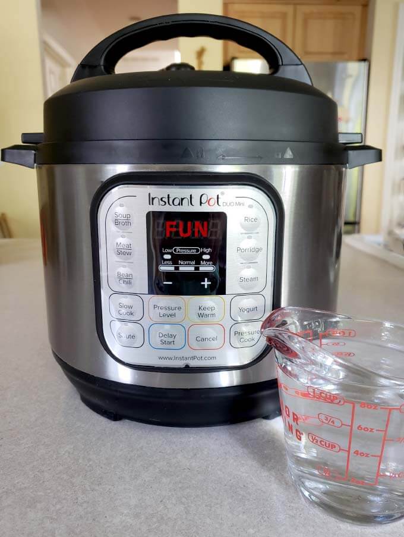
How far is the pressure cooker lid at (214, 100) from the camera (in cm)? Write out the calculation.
Opposite edges: (2, 150), (381, 150)
Physical size ≈ 26.7 cm
Apparent size = 381 - 2 = 379 px
Focal length ≈ 430 px
Depth = focal length * physical size / apparent size = 430 * 26.7 / 379 = 30.3 cm
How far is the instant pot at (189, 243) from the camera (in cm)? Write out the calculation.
Opposite edges: (189, 12), (189, 425)
Physical size ≈ 30.9 cm
Apparent size = 425 - 12 = 413 px
Depth = focal length * physical size / apparent size = 430 * 30.9 / 413 = 32.2 cm
